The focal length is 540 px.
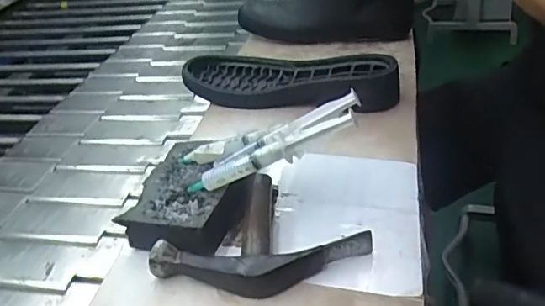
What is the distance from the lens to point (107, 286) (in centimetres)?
42.8

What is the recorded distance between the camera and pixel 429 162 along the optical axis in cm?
106.4

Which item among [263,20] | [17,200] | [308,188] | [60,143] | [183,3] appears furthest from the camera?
[183,3]

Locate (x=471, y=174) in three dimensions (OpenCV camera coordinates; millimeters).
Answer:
(397, 43, 1072)

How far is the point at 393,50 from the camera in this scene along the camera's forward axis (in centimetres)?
77.5

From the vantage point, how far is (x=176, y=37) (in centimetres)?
107.3

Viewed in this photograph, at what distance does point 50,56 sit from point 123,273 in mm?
775

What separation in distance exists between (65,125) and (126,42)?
1.103ft

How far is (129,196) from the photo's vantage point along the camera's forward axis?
626 mm

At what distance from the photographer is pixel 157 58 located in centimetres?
99.5

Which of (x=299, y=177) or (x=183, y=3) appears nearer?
(x=299, y=177)

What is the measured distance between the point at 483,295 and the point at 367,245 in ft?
0.32

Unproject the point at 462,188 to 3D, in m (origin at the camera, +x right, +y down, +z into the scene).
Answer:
(0.387, 0.073, 1.095)

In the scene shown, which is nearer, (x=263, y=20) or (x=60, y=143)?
(x=60, y=143)

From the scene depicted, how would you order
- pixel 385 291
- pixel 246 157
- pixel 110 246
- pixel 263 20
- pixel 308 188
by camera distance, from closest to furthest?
pixel 385 291 < pixel 246 157 < pixel 308 188 < pixel 110 246 < pixel 263 20

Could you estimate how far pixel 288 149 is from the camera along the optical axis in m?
0.43

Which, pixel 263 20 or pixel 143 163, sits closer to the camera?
pixel 143 163

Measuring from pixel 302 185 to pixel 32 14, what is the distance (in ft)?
3.68

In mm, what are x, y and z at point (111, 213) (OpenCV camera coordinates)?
(-182, 69, 605)

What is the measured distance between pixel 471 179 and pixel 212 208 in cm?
78.0

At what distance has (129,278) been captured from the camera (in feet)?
1.42

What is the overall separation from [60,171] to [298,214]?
1.182 feet

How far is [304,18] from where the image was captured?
810mm
